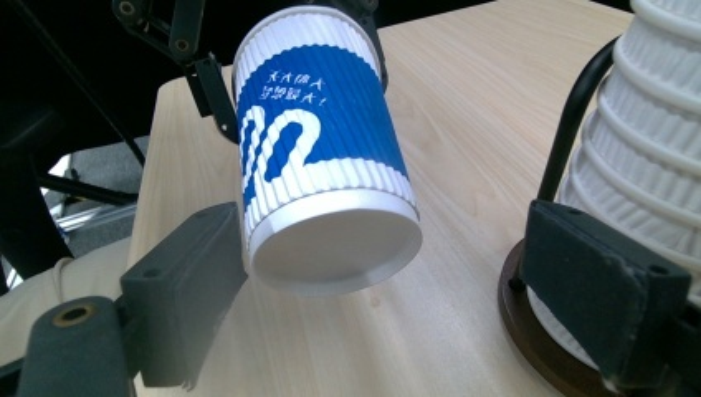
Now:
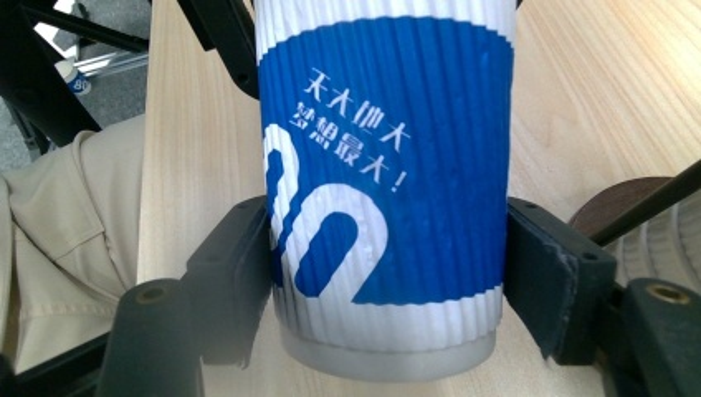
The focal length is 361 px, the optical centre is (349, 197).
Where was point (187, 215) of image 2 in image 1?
hidden
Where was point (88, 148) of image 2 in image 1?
[68, 270]
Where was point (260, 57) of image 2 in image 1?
moved
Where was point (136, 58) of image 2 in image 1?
[119, 210]
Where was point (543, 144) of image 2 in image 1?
[471, 214]
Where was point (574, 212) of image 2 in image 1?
[503, 262]
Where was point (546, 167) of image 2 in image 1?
[477, 230]
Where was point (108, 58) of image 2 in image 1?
[92, 212]
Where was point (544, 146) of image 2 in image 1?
[473, 215]
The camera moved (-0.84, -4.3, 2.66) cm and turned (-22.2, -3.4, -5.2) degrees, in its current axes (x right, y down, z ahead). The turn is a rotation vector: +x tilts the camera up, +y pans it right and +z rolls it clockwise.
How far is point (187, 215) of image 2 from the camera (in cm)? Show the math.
In image 1: hidden, so can't triangulate
Depth ≈ 20.5 cm
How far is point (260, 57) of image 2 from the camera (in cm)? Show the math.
In image 1: it moved, so can't triangulate
Depth ≈ 8.1 cm
